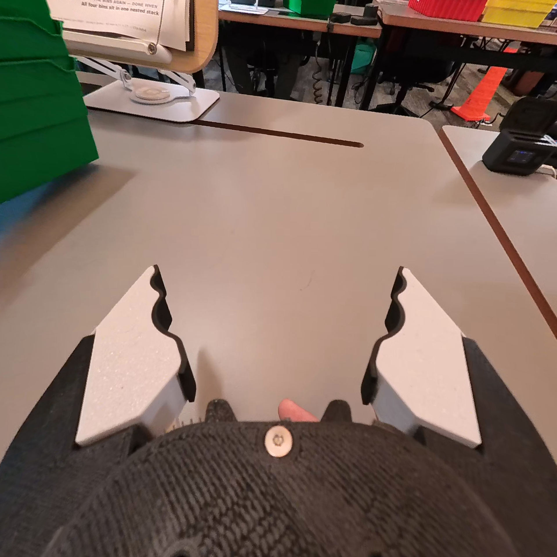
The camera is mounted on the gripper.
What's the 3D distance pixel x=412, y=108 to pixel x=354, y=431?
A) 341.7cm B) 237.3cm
A)
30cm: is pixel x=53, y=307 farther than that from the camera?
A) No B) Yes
A)
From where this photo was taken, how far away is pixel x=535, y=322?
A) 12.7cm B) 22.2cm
B)
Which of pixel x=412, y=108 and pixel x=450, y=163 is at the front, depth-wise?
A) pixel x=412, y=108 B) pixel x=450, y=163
B)
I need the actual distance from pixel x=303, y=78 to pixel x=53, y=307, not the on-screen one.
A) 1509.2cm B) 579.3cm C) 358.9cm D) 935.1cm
C)
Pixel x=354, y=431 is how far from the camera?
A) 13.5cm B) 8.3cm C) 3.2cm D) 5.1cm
D)
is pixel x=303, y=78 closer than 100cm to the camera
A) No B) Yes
A)
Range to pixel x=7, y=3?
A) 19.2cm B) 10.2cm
A)
